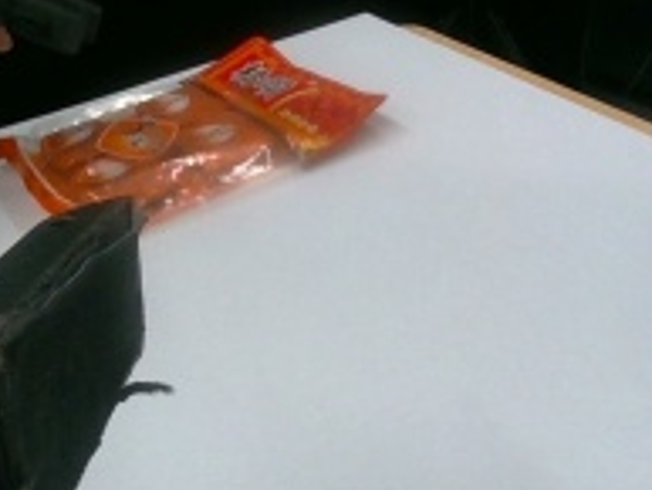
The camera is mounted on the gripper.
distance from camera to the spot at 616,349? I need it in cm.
36.4 cm
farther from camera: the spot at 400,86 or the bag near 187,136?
the spot at 400,86
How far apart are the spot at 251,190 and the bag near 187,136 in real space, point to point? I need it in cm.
7.0 cm
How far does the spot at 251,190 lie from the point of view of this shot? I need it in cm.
50.1 cm
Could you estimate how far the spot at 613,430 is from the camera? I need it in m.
0.327 m
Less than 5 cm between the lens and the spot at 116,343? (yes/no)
no
